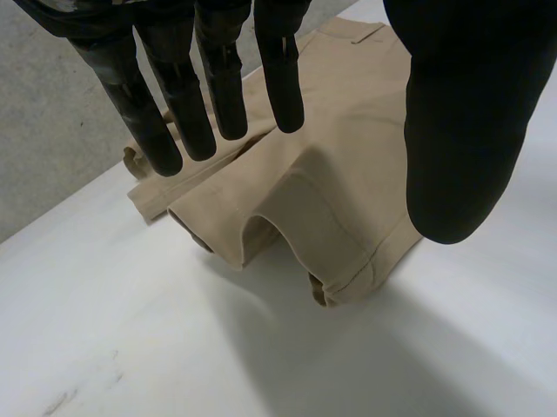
viewer distance to the surface at (97, 129): 691 millimetres
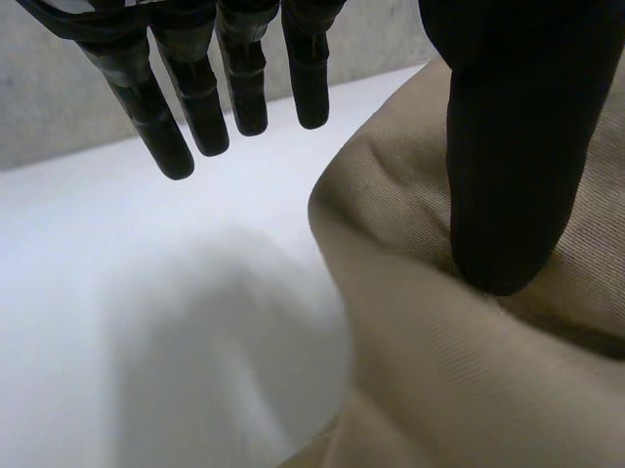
viewer distance to the surface at (35, 153): 505 millimetres
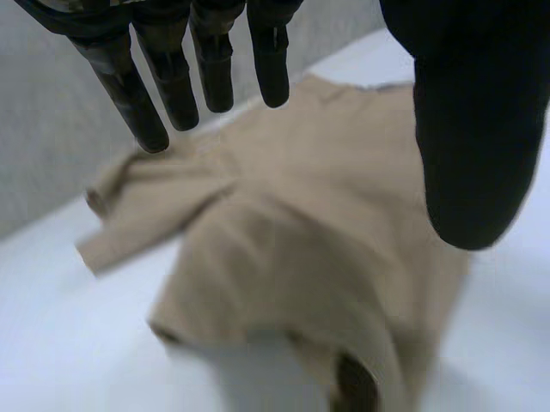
viewer distance to the surface at (245, 62): 783 millimetres
